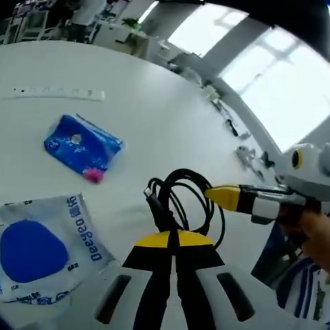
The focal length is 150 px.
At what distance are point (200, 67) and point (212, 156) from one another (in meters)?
2.212

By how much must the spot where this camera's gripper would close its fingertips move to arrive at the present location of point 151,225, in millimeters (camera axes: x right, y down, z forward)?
(-22, 45, 105)

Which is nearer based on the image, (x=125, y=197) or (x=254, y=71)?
(x=125, y=197)

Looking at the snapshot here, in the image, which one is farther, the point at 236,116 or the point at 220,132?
the point at 236,116

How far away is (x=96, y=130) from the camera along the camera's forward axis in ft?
0.872

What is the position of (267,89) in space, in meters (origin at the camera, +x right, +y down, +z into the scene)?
(1.535, -1.162, 1.575)

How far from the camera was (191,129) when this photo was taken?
1.671ft

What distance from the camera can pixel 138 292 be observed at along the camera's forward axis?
0.043 m

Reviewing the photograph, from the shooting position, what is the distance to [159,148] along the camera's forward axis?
34.8cm

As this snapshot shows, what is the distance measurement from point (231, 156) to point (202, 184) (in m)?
0.482

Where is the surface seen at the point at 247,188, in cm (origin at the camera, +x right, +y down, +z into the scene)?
(10.5, 3.0, 16.4)

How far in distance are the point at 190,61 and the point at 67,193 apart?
99.09 inches

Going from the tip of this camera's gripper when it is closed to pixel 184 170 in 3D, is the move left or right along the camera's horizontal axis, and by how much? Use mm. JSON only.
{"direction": "right", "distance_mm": 25}

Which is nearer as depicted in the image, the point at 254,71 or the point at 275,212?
the point at 275,212

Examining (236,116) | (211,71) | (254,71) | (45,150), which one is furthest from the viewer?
(211,71)

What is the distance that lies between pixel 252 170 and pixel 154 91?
635mm

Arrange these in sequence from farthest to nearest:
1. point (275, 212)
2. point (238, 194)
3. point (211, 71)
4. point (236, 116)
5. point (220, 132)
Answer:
point (211, 71)
point (236, 116)
point (220, 132)
point (238, 194)
point (275, 212)

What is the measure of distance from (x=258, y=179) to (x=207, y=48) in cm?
293.9

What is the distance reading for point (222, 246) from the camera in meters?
0.285

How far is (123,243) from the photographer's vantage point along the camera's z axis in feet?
0.604

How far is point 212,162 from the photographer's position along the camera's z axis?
466 millimetres

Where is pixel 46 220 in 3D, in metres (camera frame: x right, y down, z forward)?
(-0.152, 0.068, 0.130)

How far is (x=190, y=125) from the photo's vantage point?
52.6cm

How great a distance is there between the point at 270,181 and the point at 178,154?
92.5cm

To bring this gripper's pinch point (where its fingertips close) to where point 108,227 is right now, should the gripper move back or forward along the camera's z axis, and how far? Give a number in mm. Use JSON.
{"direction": "forward", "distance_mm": 63}

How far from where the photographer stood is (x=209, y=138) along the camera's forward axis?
561 millimetres

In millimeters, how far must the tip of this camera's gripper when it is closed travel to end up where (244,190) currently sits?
104
